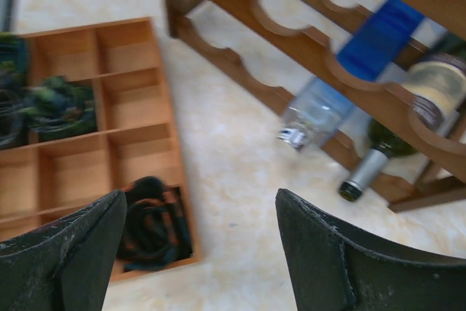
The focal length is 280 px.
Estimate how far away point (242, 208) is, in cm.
37.1
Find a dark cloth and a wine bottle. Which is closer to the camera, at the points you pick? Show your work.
Dark cloth: at (156, 242), depth ≈ 30.6 cm
Wine bottle: at (441, 77), depth ≈ 34.2 cm
Depths: 30.6 < 34.2
Closer to the camera: dark cloth
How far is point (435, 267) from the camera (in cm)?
4.7
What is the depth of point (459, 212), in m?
0.378
